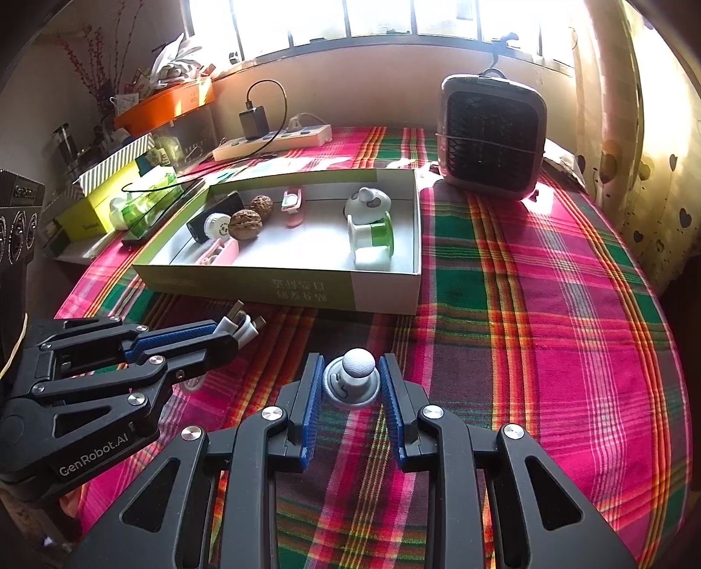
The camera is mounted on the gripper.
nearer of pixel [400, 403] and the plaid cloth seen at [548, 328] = pixel [400, 403]
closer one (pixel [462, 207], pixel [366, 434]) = pixel [366, 434]
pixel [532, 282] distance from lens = 17.0 cm
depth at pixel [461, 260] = 19.3 cm
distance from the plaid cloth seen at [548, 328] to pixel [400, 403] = 13.2 cm
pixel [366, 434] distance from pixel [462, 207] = 22.6 cm
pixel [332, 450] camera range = 11.6 cm
